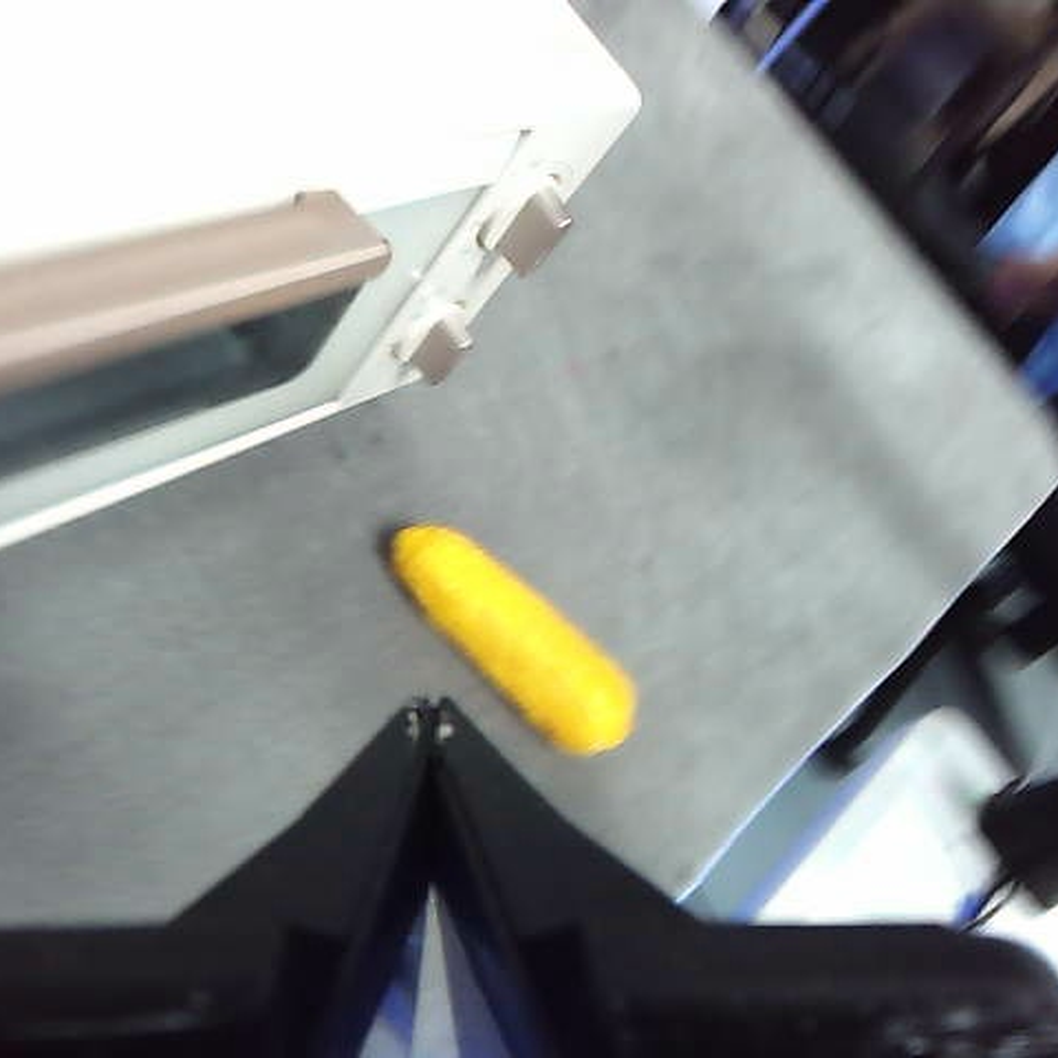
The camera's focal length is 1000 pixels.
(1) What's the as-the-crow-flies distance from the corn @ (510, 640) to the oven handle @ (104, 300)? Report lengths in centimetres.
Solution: approx. 26.6 centimetres
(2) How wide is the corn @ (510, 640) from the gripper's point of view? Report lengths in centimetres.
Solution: approx. 4.5 centimetres
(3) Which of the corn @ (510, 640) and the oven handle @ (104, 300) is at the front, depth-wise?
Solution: the oven handle
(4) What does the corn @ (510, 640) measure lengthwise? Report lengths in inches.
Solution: approx. 5.5 inches
